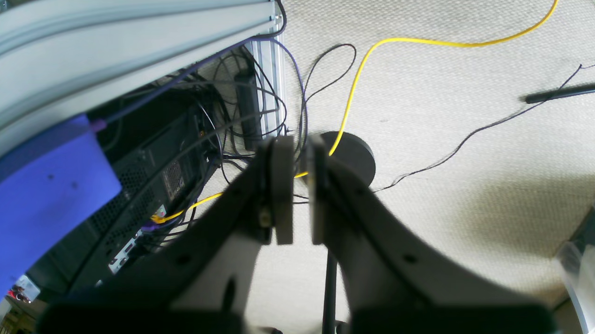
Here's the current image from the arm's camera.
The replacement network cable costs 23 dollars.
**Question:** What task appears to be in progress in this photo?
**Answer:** The gripper appears to be reaching down towards the cables and the object among them on the floor.

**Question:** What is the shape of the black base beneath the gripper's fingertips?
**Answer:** Round, like a disc

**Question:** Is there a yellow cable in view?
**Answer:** Yes, a yellow cable is in view.

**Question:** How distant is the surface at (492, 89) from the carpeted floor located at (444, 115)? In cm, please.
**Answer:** Roughly 11.4 centimeters

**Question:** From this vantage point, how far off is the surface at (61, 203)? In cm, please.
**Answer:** Roughly 12.8 centimeters

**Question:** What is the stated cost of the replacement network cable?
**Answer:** The replacement network cable costs 23 dollars.

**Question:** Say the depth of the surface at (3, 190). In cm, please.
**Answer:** Roughly 10.9 centimeters

